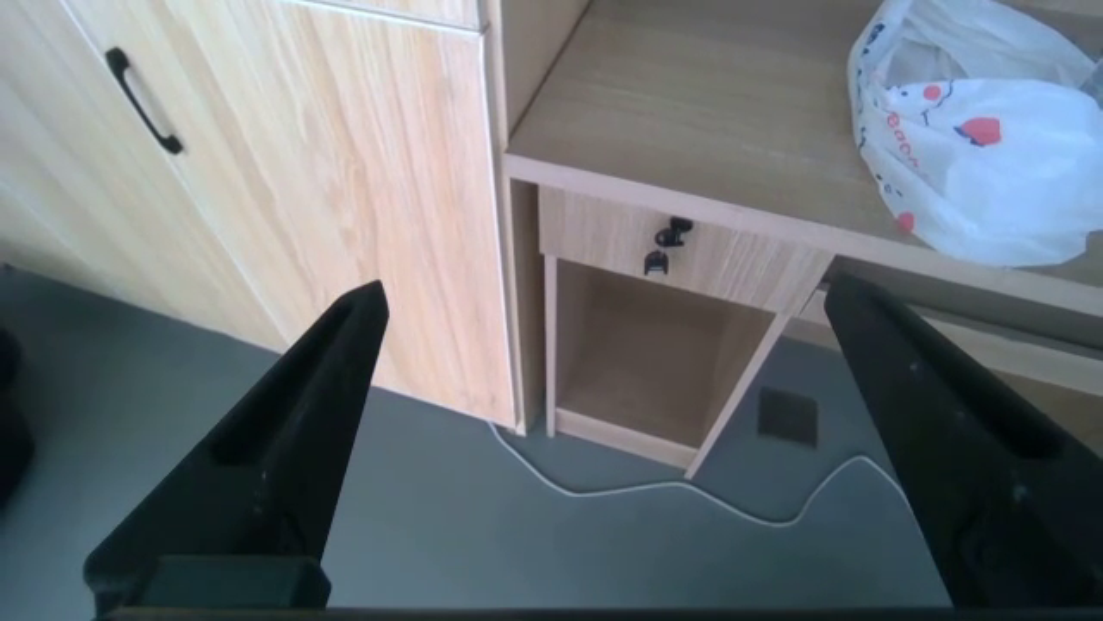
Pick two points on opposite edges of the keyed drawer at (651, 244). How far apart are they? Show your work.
Physical size: about 28.6 cm
Edge pixels: (540, 217), (816, 286)
Apparent size = sqrt((816 - 540)^2 + (286 - 217)^2) = 284 px
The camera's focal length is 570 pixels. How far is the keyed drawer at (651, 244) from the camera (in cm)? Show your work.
Distance = focal length * physical size / apparent size = 570 * 28.6 / 284 = 57.4 cm
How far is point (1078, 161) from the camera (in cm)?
39.6
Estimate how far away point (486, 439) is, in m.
1.086
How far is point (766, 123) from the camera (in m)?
0.566
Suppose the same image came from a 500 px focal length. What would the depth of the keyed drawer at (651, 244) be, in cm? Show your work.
Distance = focal length * physical size / apparent size = 500 * 28.6 / 284 = 50.4 cm
